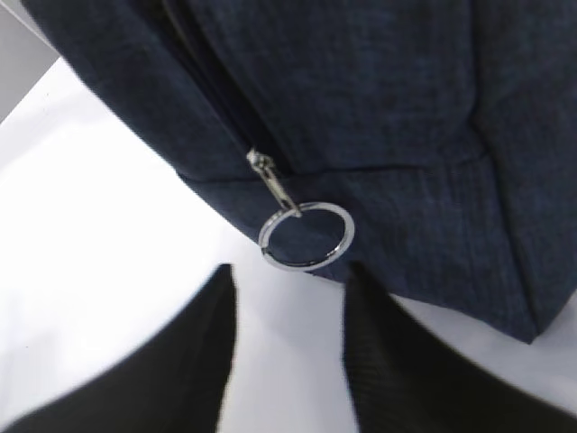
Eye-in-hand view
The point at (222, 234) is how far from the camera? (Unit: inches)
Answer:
10.7
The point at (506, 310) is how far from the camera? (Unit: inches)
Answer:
5.8
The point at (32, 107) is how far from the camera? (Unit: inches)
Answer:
24.4
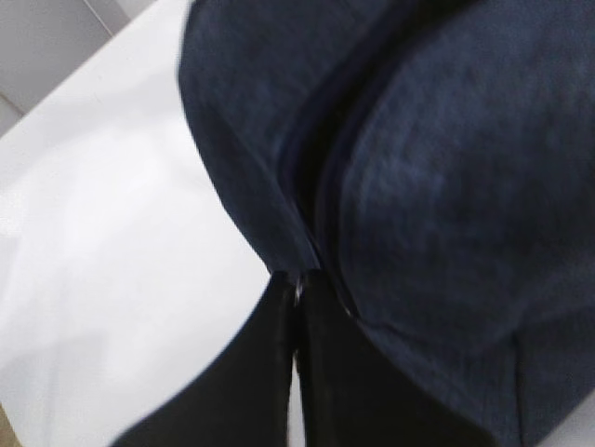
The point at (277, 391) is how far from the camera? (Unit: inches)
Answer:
2.7
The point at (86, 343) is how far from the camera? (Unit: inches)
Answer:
13.4
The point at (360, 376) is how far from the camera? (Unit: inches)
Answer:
2.9
